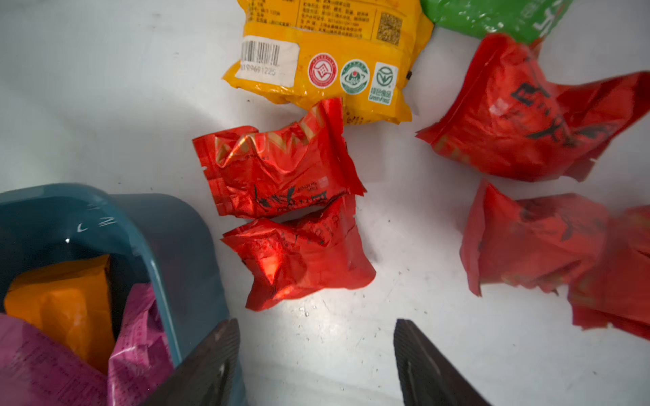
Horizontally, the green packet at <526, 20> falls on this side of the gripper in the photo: right
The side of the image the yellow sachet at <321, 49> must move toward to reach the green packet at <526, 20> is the right.
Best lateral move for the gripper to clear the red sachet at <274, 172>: right.
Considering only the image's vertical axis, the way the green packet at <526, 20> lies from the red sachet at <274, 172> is up.
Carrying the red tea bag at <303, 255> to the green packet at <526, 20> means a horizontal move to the right in the frame.
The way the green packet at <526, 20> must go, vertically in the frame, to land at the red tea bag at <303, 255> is down.
